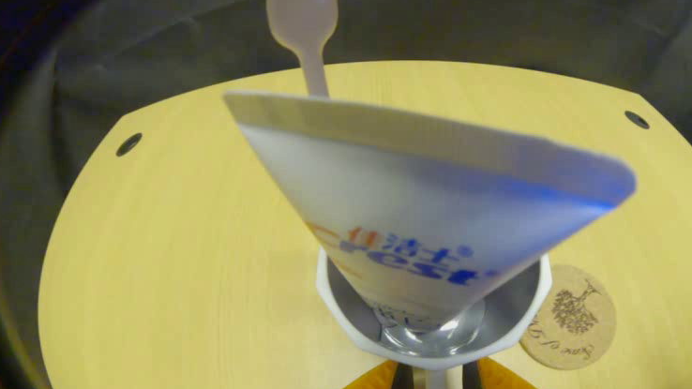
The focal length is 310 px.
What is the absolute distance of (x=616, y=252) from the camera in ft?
0.691

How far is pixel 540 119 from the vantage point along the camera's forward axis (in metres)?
0.366

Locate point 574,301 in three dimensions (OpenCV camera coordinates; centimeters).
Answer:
(19.5, 10.4, 19.0)

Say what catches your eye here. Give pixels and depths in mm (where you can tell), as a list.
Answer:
- toothpaste tube (417, 201)
- wooden desktop (165, 266)
- round cork coaster (573, 321): 178 mm
- white cup (342, 317)
- toothbrush (303, 11)

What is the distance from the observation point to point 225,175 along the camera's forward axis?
0.344 meters

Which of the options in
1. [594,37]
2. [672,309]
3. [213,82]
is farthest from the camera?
[213,82]

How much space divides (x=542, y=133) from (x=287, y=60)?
0.476 m

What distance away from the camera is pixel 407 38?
1.548 feet

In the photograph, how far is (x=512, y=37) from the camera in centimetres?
42.0

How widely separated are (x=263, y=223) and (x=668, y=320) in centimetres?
44.0

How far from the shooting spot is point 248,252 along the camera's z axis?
0.881ft

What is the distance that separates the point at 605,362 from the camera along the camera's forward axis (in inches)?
5.63

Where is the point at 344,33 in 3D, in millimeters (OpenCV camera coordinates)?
(-28, -331, 477)

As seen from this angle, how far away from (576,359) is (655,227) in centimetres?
23.6

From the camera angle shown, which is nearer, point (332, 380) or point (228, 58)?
point (332, 380)

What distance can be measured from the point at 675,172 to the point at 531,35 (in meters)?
0.386

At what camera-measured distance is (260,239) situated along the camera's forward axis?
276mm

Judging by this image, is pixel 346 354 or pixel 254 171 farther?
pixel 254 171
